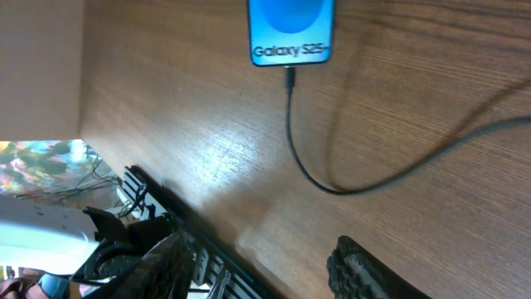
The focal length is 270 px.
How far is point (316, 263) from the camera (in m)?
0.304
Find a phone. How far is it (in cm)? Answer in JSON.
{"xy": [290, 23], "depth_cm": 22.6}
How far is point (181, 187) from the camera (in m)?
0.467
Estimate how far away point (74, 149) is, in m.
2.279
